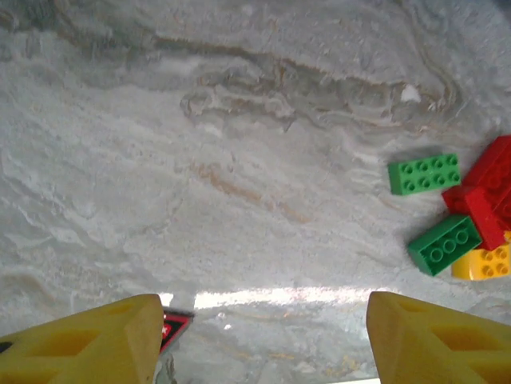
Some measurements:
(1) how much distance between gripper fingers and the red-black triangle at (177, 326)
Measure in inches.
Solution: 8.9 inches.
